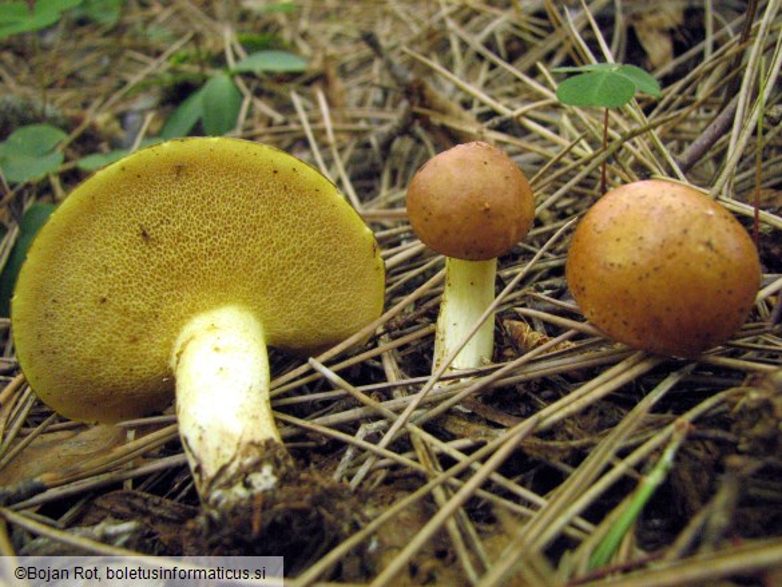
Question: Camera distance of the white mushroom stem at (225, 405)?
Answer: 14.1 centimeters.

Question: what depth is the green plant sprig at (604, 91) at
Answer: 16.4 centimeters.

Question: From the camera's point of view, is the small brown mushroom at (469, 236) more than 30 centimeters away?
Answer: No.

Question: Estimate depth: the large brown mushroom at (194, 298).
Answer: 15.7 centimeters.

